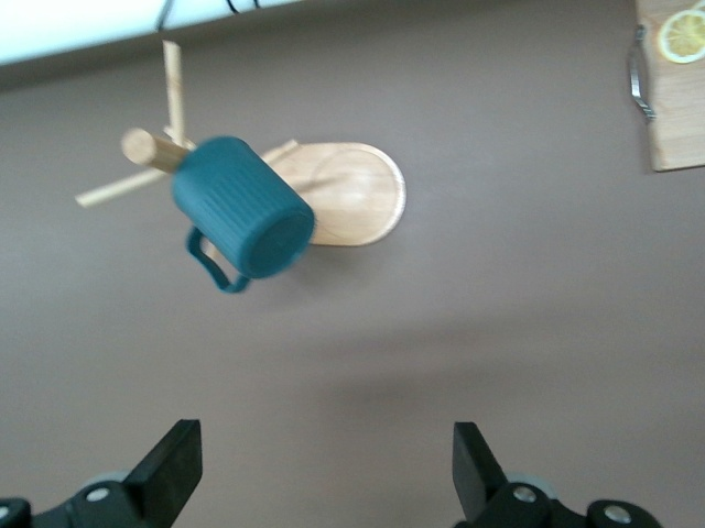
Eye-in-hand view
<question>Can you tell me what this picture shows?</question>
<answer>A robot gripper's two black fingers point toward a grey surface where a teal ribbed mug hangs on a wooden stand, with part of a wooden board and a lemon slice design at the upper right.</answer>
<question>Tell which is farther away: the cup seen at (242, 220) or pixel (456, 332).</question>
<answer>pixel (456, 332)</answer>
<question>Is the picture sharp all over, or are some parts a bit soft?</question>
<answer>The image is slightly soft overall, with muted lighting and faint shadows on the grey surface.</answer>
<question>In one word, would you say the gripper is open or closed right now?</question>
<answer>Open</answer>
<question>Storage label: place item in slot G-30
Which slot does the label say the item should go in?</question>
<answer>Slot G-30</answer>
